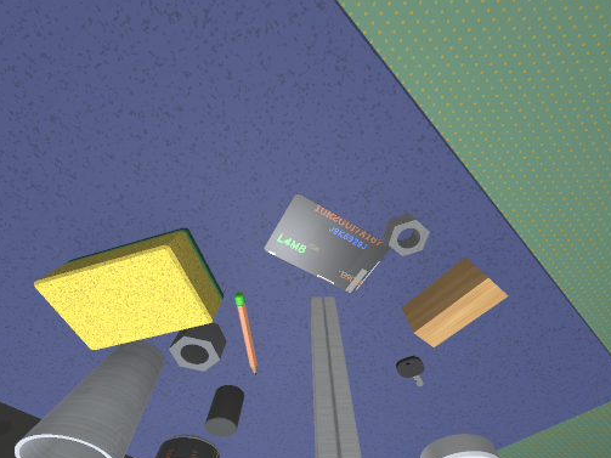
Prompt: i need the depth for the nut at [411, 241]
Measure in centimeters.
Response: Roughly 18.9 centimeters.

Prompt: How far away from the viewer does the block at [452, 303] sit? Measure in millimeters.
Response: I'd say 185 millimeters.

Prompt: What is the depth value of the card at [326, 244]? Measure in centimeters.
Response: I'd say 19.7 centimeters.

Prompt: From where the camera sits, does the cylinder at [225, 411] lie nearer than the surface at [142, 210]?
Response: No.

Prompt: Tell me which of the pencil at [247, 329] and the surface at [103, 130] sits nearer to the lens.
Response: The surface at [103, 130], it seems.

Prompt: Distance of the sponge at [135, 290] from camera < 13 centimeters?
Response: No.

